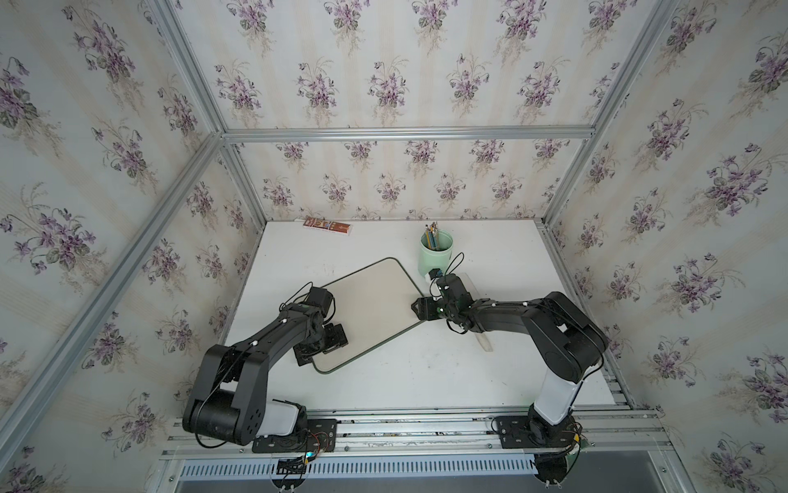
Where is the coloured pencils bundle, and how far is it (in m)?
(431, 232), 0.953 m
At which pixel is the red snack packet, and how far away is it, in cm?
(333, 226), 120.0 cm
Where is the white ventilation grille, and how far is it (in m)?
(186, 470), 0.703 m
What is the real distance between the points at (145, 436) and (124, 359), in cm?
19.7
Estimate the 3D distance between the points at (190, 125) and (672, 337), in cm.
139.6
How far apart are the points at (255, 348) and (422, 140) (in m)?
0.831
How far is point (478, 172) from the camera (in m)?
1.118
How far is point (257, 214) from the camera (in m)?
1.203
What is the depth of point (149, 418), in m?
0.695
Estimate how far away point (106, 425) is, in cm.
60.8
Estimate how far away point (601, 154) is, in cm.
98.4
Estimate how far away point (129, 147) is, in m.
0.653
